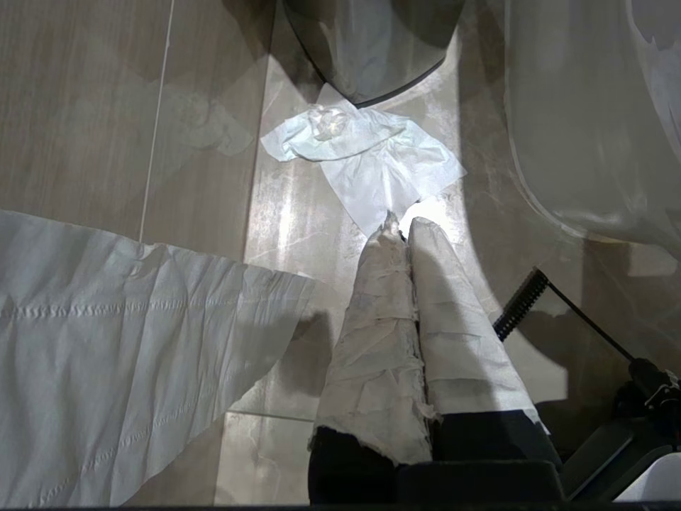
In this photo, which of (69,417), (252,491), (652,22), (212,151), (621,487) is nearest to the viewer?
(69,417)

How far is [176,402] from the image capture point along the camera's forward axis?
22.1 centimetres

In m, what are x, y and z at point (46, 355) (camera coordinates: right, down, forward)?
(-0.079, 0.027, 0.125)

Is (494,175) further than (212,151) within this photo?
Yes

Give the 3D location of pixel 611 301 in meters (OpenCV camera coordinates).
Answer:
(0.373, 0.063, 0.617)

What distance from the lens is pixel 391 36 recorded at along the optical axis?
515mm

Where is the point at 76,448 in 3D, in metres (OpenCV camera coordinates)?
(-0.083, 0.061, 0.145)

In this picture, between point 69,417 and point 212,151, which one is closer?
point 69,417

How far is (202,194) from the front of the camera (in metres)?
0.472

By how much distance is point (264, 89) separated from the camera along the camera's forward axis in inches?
25.60

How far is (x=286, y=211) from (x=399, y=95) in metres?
0.226

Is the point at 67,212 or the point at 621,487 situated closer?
the point at 67,212

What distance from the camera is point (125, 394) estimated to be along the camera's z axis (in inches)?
6.69

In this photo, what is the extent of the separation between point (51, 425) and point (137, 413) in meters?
0.053

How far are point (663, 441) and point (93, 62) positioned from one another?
50.4 centimetres

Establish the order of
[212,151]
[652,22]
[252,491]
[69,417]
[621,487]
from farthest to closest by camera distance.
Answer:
[252,491]
[212,151]
[621,487]
[652,22]
[69,417]

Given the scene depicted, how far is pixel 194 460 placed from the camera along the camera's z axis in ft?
1.790

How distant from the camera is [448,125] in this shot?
0.639 meters

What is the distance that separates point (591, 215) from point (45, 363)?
1.943 feet

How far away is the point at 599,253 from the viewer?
2.043ft

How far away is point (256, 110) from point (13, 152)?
41.4 cm

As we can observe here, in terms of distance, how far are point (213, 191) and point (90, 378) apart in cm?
37.6

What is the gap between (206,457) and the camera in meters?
0.580
